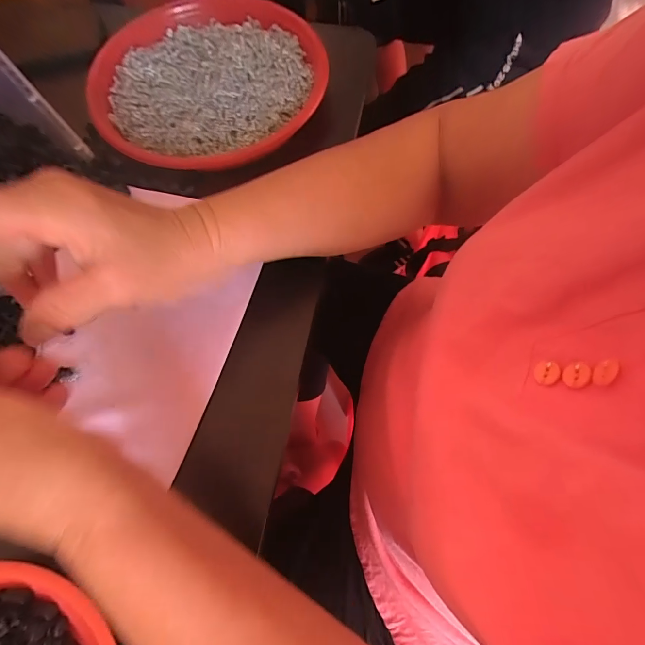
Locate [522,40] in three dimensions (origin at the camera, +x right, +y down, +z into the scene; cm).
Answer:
(34.1, -47.3, 66.9)

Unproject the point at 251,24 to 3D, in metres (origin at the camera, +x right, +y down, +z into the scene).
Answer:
(-0.078, -0.325, 0.445)

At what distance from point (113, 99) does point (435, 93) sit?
556 mm

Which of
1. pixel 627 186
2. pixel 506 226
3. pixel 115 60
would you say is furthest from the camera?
pixel 115 60

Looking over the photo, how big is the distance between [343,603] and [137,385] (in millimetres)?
314

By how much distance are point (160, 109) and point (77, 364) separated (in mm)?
268

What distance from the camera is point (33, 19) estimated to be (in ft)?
1.705

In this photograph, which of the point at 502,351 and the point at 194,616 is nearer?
the point at 194,616

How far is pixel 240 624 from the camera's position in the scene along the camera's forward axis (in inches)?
6.25

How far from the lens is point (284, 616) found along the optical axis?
0.590ft

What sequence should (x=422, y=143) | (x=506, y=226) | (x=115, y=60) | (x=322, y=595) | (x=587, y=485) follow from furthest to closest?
(x=115, y=60) → (x=322, y=595) → (x=422, y=143) → (x=506, y=226) → (x=587, y=485)

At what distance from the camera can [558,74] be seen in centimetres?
22.3

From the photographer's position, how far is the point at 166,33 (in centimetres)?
44.7

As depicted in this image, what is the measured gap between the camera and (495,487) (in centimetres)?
16.4

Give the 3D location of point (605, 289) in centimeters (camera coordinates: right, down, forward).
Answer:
(12.9, -1.4, 16.8)

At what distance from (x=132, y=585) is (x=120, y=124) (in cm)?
40.9

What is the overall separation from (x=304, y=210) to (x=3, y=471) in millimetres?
220

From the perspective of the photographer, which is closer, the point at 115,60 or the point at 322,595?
the point at 322,595

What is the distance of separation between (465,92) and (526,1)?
154 mm

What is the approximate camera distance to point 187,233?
23.9 cm

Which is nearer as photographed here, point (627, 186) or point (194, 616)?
point (194, 616)

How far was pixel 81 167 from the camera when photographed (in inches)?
14.45

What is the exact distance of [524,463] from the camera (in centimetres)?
16.0
